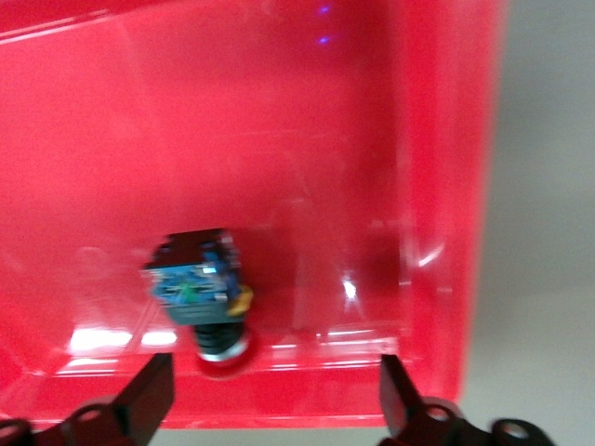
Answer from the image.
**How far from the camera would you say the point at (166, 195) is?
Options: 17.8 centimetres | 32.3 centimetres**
17.8 centimetres

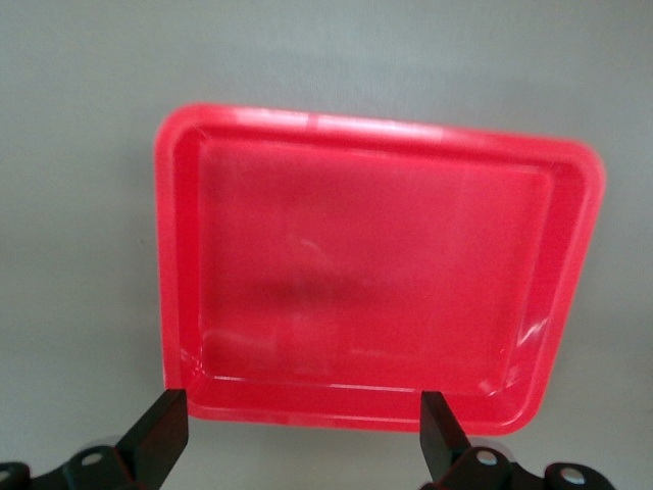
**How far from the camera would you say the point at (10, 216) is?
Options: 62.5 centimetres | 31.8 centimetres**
31.8 centimetres

